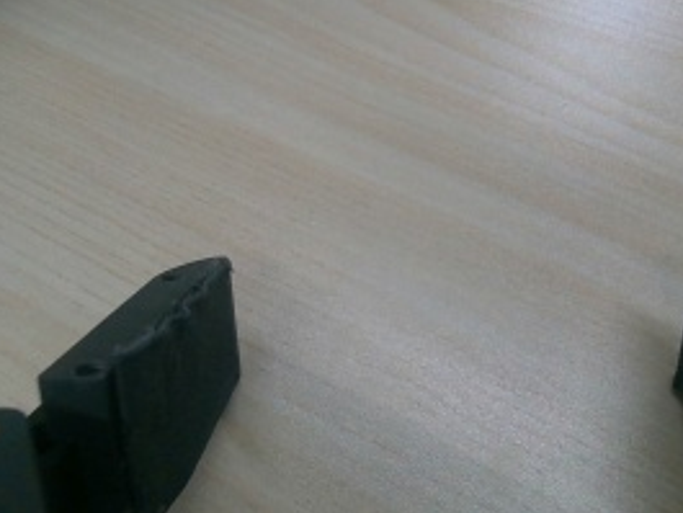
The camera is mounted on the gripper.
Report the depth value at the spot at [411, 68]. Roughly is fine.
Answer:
The spot at [411, 68] sits about 14 cm away.
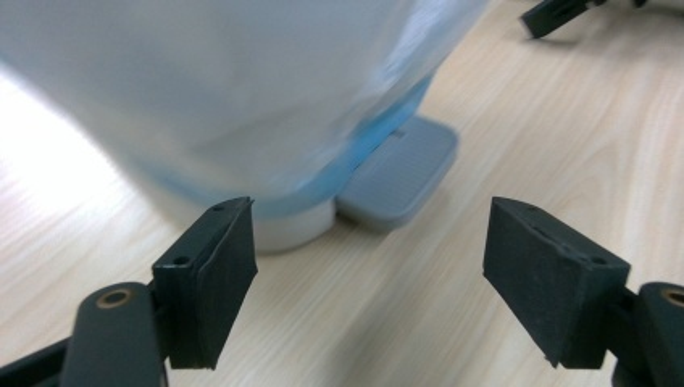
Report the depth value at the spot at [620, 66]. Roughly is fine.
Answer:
The spot at [620, 66] sits about 26 cm away.
